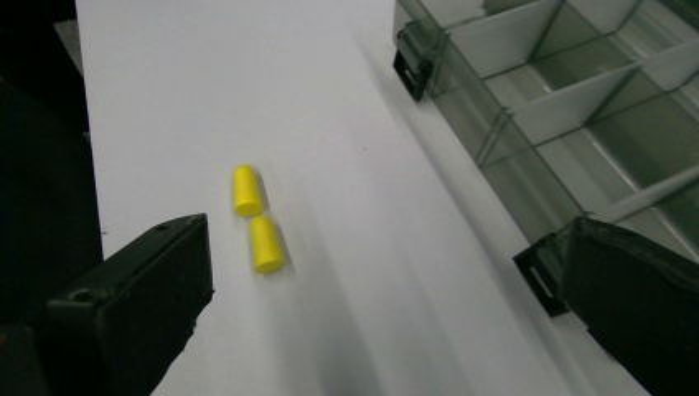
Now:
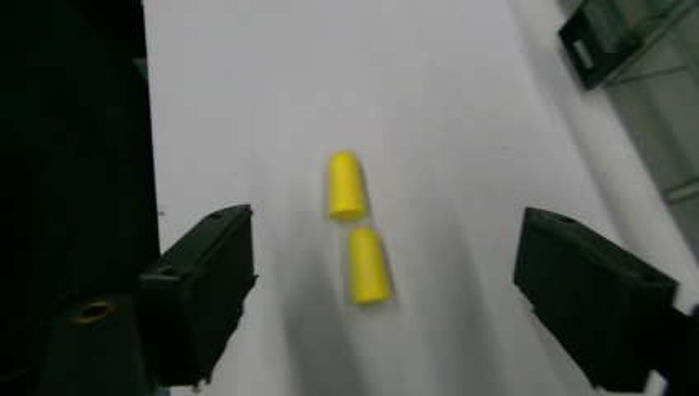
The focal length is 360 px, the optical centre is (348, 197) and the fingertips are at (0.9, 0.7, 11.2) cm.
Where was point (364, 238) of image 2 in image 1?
[261, 224]
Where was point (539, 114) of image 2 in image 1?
[389, 122]
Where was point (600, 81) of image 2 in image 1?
[423, 94]
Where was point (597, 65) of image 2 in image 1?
[416, 83]
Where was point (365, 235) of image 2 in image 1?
[262, 221]
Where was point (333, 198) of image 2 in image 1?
[237, 198]
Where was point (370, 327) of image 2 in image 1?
[272, 289]
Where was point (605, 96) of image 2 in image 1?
[434, 105]
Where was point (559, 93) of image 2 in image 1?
[402, 106]
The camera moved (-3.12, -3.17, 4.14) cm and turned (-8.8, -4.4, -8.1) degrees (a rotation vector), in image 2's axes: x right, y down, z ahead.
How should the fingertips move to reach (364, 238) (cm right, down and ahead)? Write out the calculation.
Same point in image 1: (261, 224)
Lens distortion: small
With the camera's turn undone = (261, 224) rotated by (8.8, 4.4, 8.1) degrees = (291, 158)
Parallax in y = 158 - 238 = -80 px
Pixels from centre = 158 - 197 = -39 px
Depth = (focal length * move down - pixels from centre * move ahead) / parallax = (360 * (-3.17) - (-39) * 4.14) / (-80) = (-1141.2 - (-161.46)) / (-80) = -979.74 / (-80) = 12.2 cm
Right of the camera = (x - centre x) * depth / focal length = (364 - 348) * 12.2 / 360 = 0.5 cm
Down from the camera = (y - centre y) * depth / focal length = (238 - 197) * 12.2 / 360 = 1.4 cm
Offset = (right, down, depth) - fingertips = (0.5, 1.4, 12.2) - (0.9, 0.7, 11.2) = (-0.4, 0.7, 1.0) cm
Is that point where the fingertips would close? maybe
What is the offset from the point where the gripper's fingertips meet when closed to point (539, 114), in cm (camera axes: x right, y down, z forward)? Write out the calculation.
Same point in image 1: (389, 122)
Lens distortion: small
With the camera's turn undone = (389, 122) rotated by (8.8, 4.4, 8.1) degrees = (435, 70)
Parallax in x = 435 - 539 = -104 px
Pixels from centre = 435 - 348 = 87 px
Depth = (focal length * move right - pixels from centre * move ahead) / parallax = (360 * (-3.12) - 87 * 4.14) / (-104) = (-1123.2 - 360.18) / (-104) = -1483.38 / (-104) = 14.3 cm
Right of the camera = (x - centre x) * depth / focal length = (539 - 348) * 14.3 / 360 = 7.6 cm
Down from the camera = (y - centre y) * depth / focal length = (114 - 197) * 14.3 / 360 = -3.3 cm
Offset = (right, down, depth) - fingertips = (7.6, -3.3, 14.3) - (0.9, 0.7, 11.2) = (6.7, -4.0, 3.1) cm
Is that point where the fingertips would close? no
